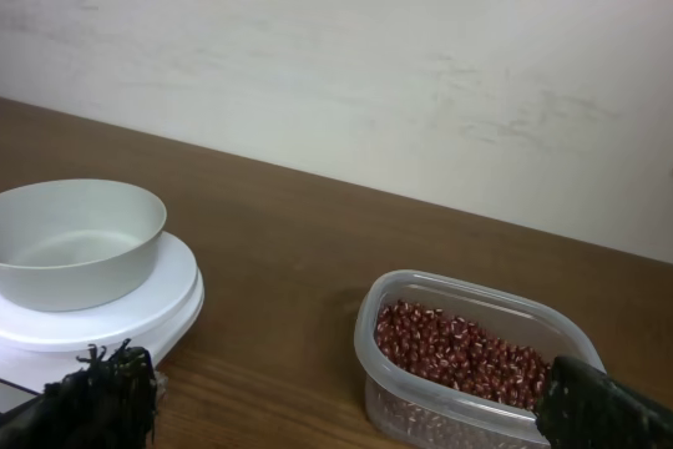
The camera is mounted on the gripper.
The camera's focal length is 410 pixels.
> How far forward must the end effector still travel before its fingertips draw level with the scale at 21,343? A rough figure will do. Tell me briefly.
Around 12 centimeters forward.
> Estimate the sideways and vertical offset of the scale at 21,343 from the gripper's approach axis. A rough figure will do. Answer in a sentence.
The gripper should go 20 centimeters to the left and 10 centimeters down.
